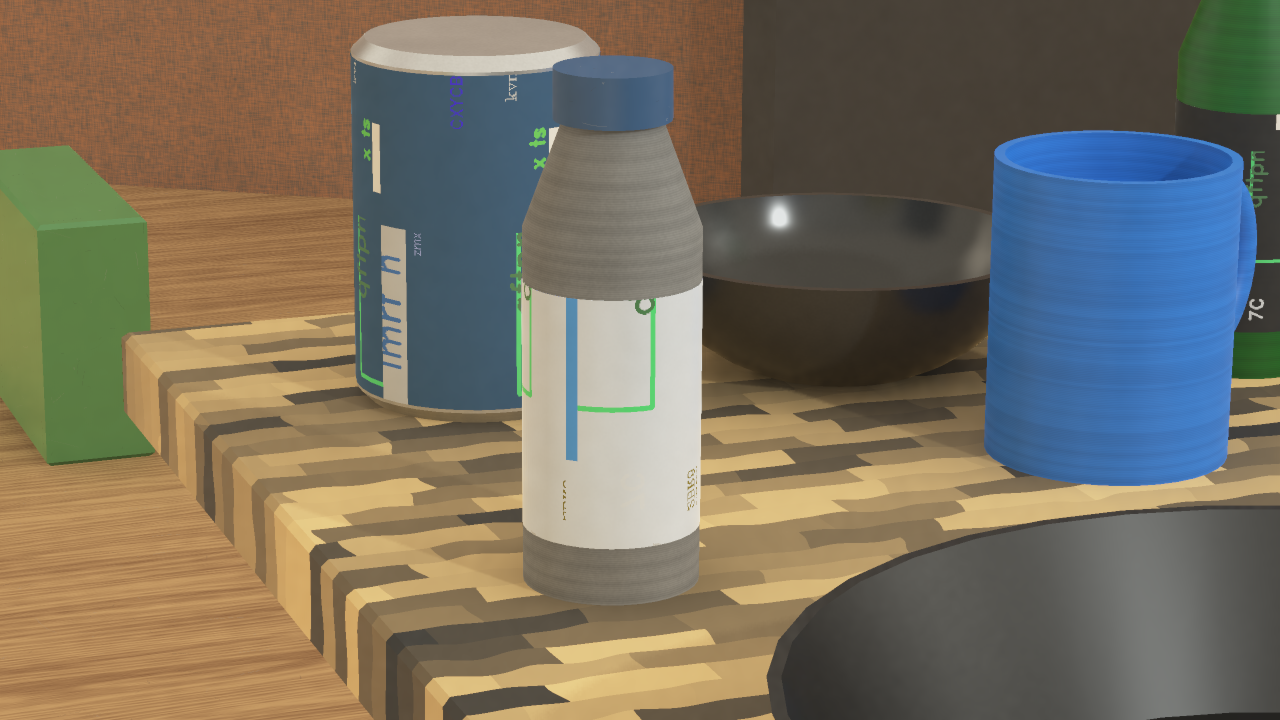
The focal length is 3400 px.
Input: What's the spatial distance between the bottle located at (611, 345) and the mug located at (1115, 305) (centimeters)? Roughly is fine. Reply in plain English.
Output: distance from the bottle located at (611, 345) to the mug located at (1115, 305) is roughly 17 centimeters
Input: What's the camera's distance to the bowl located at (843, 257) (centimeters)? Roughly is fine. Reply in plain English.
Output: Relative to the camera, the bowl located at (843, 257) sits at a depth of 112 centimeters.
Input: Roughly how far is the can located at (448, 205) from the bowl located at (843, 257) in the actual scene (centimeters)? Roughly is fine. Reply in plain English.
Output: Going straight from the can located at (448, 205) to the bowl located at (843, 257) covers 18 centimeters.
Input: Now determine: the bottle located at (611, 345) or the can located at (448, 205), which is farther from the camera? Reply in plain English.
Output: Of the two, the bottle located at (611, 345) and the can located at (448, 205), the farther is the can.
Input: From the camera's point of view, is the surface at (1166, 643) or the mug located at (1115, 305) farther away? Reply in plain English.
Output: Comparing how far the mug located at (1115, 305) and the surface at (1166, 643) are from the camera, the farther is the mug located at (1115, 305).
